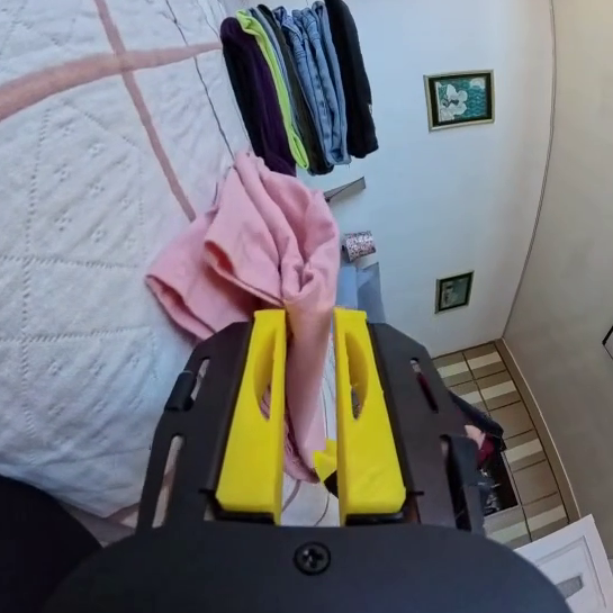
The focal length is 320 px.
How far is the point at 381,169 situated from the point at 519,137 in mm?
1234

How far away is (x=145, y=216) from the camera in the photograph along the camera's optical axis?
0.472 ft

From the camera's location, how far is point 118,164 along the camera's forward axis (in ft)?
0.411

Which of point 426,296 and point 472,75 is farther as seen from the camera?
point 426,296

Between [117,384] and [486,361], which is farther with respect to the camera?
[486,361]

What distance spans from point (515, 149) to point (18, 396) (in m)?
3.057

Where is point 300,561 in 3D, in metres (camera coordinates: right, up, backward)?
(-0.001, -0.046, -0.045)

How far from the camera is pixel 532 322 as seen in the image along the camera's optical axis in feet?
10.067

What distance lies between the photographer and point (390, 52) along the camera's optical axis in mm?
1647

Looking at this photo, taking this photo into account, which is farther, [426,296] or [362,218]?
[426,296]

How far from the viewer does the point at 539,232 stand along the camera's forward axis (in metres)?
2.621

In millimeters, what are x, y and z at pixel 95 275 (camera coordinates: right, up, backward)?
(-85, 13, -110)

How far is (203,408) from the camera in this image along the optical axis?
7.9cm

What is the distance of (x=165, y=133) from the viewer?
174mm

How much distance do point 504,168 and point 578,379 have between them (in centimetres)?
208.5

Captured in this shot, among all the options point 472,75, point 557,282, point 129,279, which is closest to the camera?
point 129,279

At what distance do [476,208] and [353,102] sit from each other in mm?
2459

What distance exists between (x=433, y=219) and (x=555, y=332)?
1.762 meters

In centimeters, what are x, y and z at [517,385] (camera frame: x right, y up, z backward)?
(271.2, -98.1, -345.2)

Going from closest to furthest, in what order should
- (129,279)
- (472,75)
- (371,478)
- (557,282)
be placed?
(371,478)
(129,279)
(472,75)
(557,282)

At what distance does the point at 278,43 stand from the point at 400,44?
176.1cm

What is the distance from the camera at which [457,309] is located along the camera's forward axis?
11.208 ft

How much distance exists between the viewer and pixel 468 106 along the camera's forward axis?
6.208 ft
